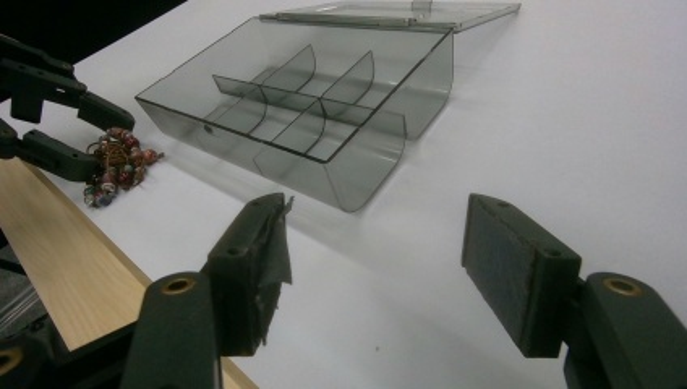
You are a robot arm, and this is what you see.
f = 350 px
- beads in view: YES
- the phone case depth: not visible
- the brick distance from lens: no brick in this image
